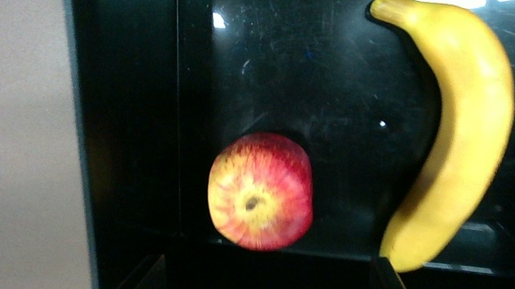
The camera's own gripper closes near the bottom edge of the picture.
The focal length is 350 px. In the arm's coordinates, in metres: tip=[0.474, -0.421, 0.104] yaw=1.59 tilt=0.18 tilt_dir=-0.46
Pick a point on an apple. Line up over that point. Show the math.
Apple: at (260, 191)
Spot straight below the gripper: (277, 232)
Gap right in the picture ≈ -0.009 m
Gap up in the picture ≈ 0.026 m
Picture right, in the arm's axes = (cos(yaw), sin(yaw)) = (cos(1.59), sin(1.59)) = (-0.019, 1.000)
Picture up, in the arm's axes = (-sin(yaw), cos(yaw)) = (-1.000, -0.019)
Move = gap right × picture right + gap up × picture up = -0.009 × (-0.019, 1.000) + 0.026 × (-1.000, -0.019) = (-0.026, -0.009) m
Target = tip + move = (0.474, -0.421) + (-0.026, -0.009) = (0.448, -0.430) m
Distance to move = √((-0.026)² + (-0.009)²) = 0.028 m
Lined up before moving (within 0.02 m)? 0.028 ≥ 0.02, so no
